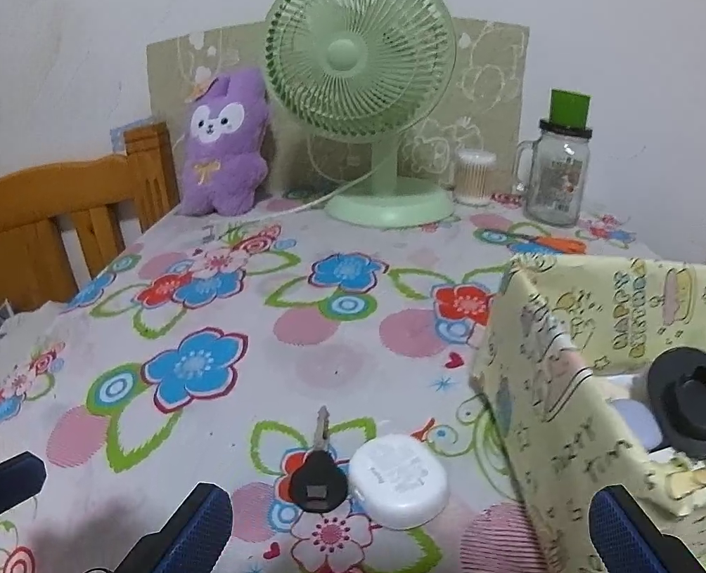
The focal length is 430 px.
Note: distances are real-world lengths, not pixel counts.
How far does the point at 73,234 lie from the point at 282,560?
2.700 ft

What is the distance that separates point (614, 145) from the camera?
0.597 metres

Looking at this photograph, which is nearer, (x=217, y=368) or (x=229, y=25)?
(x=217, y=368)

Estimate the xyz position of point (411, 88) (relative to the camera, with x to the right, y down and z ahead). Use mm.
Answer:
(54, -210, 418)

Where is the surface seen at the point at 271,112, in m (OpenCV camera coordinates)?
(-0.133, -0.277, 0.638)

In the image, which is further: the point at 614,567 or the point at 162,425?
the point at 162,425

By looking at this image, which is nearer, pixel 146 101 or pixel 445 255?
pixel 445 255

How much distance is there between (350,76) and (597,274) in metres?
0.318

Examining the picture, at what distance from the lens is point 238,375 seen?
297 millimetres

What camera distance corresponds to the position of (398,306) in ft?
1.201

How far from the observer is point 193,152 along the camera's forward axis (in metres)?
0.583

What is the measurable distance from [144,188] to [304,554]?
658 millimetres

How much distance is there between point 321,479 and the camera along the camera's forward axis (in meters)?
0.213

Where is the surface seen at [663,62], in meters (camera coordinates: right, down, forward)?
(0.479, -0.405, 0.509)

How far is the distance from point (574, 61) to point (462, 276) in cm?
43.8

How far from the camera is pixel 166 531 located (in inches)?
3.23

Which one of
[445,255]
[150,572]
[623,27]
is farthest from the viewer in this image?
[623,27]

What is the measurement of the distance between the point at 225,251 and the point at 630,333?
42.2 cm

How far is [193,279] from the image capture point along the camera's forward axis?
0.434 metres

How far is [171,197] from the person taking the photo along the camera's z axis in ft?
2.238

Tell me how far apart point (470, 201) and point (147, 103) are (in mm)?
556

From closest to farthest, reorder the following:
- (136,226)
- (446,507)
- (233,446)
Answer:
(446,507)
(233,446)
(136,226)

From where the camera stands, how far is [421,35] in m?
0.382
